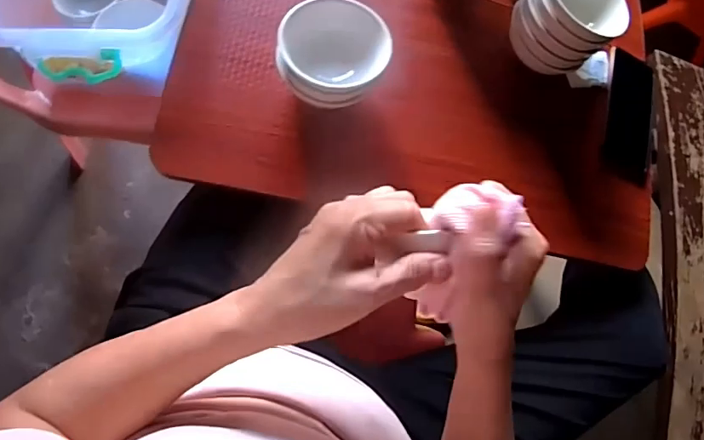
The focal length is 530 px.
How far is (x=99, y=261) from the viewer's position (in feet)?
3.322

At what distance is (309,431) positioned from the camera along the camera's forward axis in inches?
14.70

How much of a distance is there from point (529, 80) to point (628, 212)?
0.203 meters

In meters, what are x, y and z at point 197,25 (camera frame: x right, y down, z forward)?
(-0.163, -0.210, 0.517)

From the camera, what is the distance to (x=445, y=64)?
56.9cm

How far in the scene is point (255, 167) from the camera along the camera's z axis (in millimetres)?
512

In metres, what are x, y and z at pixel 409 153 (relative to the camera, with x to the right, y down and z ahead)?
(0.060, -0.069, 0.538)

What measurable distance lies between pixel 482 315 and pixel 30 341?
988 millimetres

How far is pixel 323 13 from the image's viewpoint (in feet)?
1.503

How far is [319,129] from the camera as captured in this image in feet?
1.709

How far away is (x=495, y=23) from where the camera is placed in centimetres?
59.1

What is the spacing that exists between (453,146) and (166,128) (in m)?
0.299

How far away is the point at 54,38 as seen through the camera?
0.438 meters

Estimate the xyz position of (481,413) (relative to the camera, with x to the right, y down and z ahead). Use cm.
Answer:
(9.5, 13.7, 35.1)

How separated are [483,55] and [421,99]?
106 millimetres

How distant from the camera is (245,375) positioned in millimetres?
390
